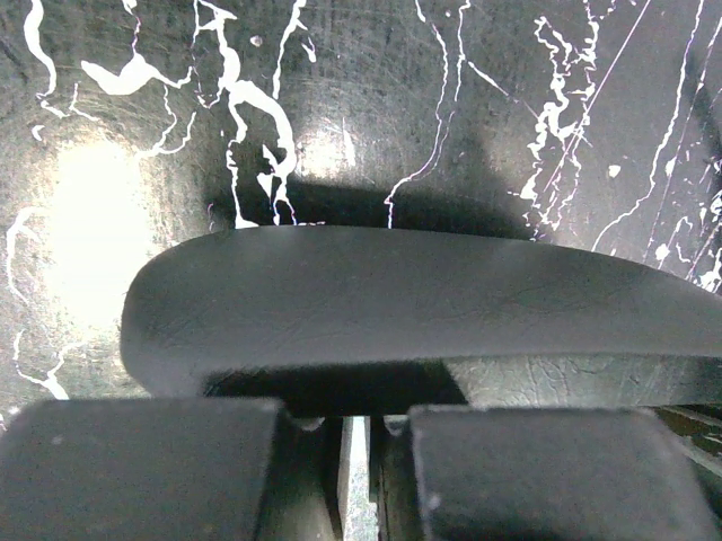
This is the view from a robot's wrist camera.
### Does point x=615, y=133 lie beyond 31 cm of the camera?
no

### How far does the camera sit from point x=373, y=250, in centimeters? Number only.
8.7

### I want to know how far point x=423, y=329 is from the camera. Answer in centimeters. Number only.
6.8

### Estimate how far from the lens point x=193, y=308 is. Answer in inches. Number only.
2.7

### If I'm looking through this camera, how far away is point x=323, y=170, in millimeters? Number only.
133

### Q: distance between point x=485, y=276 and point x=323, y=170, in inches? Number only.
2.7

